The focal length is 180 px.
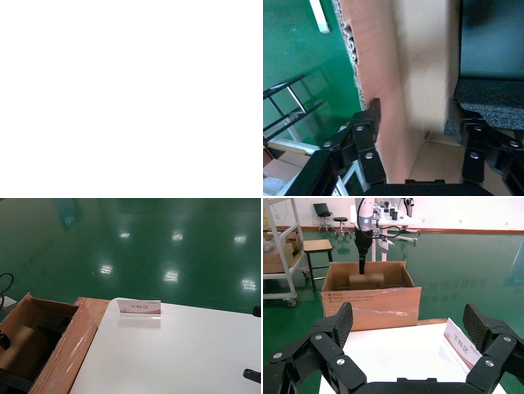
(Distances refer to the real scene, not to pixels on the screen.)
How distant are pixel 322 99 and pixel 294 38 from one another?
0.465 meters

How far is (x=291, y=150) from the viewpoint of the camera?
3.853ft

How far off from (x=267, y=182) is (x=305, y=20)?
97.1 centimetres

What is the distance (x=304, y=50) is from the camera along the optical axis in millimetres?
1205

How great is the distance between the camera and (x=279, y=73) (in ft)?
4.553

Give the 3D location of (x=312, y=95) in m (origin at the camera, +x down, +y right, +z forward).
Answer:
(-0.020, -0.632, 1.405)

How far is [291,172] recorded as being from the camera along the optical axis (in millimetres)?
1053

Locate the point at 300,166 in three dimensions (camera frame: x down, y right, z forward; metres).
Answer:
(0.410, -0.558, 1.074)

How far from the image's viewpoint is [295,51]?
1.233 meters

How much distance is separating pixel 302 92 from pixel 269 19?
0.534 meters

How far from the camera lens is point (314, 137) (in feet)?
5.521

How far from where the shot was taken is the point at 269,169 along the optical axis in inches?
43.44

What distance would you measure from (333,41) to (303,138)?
109.5 cm

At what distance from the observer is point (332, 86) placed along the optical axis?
129.3 centimetres

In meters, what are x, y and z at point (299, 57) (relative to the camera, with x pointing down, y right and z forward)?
(-0.277, -0.644, 1.247)

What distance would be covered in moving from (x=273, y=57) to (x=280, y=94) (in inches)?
11.19

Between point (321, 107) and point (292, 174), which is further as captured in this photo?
point (321, 107)

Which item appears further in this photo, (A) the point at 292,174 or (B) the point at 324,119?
(B) the point at 324,119

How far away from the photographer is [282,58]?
4.254ft

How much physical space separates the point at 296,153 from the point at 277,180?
17.6cm
